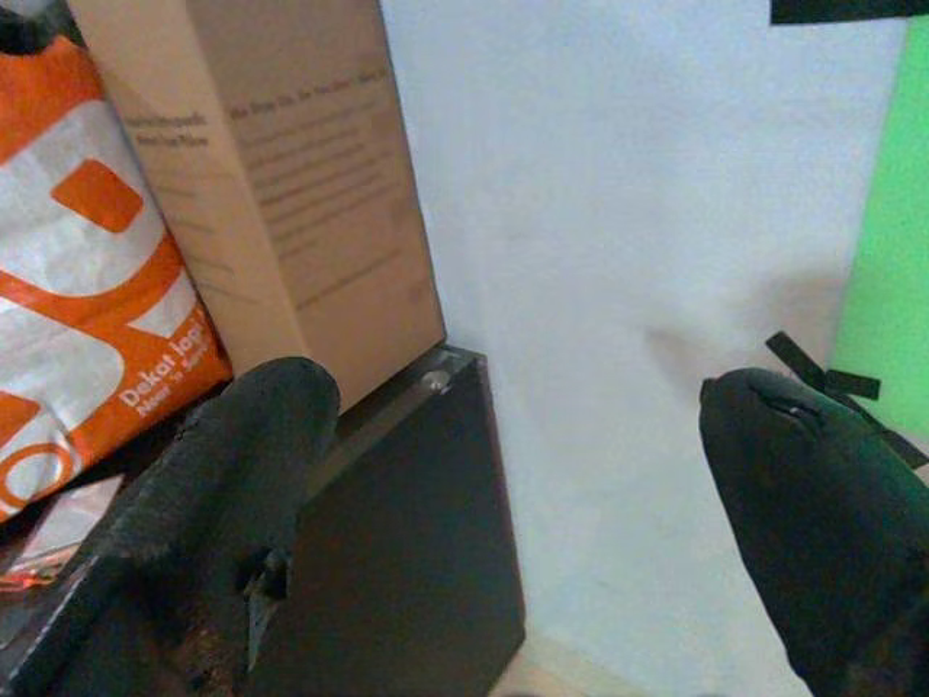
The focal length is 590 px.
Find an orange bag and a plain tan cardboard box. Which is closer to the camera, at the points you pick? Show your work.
Orange bag: pixel (108, 341), depth ~ 50.6 cm
Plain tan cardboard box: pixel (259, 108), depth ~ 41.5 cm
Compare the depths: 41.5 < 50.6
Closer: plain tan cardboard box
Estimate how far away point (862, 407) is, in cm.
40.0
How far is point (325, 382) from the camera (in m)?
0.10
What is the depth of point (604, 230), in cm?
46.1
